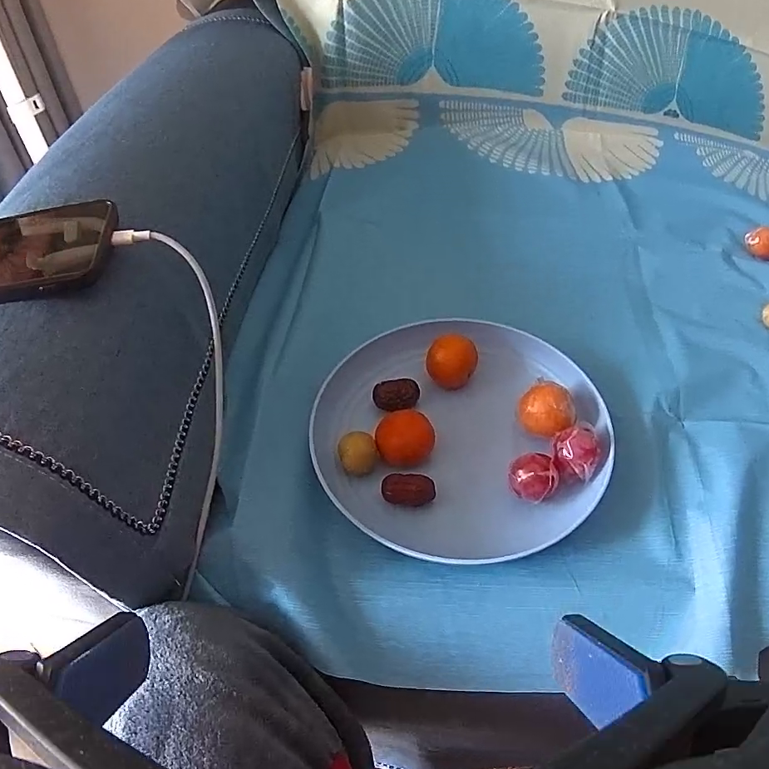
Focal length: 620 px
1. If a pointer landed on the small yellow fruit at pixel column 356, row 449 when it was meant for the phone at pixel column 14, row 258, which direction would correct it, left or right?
Left
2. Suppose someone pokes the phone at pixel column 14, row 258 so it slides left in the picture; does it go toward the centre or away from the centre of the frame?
Away from the centre
